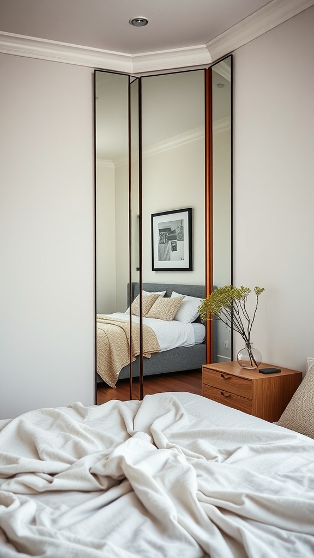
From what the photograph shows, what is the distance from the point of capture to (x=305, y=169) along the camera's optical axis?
3.03 m

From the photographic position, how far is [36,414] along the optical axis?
88.1 inches

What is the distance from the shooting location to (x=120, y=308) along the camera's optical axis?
399cm

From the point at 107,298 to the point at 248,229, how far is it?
1278 mm

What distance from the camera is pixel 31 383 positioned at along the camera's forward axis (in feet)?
12.2

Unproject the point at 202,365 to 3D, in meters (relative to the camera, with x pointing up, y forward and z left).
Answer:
(-0.63, 3.51, -0.33)

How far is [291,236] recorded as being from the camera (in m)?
3.15

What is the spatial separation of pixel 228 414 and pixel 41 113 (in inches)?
108

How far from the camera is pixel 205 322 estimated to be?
3820 millimetres

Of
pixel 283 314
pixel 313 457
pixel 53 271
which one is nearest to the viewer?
pixel 313 457

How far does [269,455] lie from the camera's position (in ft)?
5.57

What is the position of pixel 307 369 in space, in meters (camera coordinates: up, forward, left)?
(-0.55, 2.95, -0.92)

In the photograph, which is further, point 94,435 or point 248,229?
point 248,229

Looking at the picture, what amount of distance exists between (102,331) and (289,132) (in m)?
2.08

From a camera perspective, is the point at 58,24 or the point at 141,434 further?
the point at 58,24

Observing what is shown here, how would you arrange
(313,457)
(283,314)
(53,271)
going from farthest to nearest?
1. (53,271)
2. (283,314)
3. (313,457)

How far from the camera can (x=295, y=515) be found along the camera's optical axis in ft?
4.34

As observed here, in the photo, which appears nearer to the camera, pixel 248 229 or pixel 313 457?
pixel 313 457

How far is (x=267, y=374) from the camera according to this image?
118 inches

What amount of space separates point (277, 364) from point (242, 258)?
32.6 inches

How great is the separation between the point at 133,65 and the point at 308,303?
7.96 feet

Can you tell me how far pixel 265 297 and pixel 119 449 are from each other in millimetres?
2002

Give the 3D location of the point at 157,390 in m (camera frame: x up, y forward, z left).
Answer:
(-0.91, 3.93, 0.00)
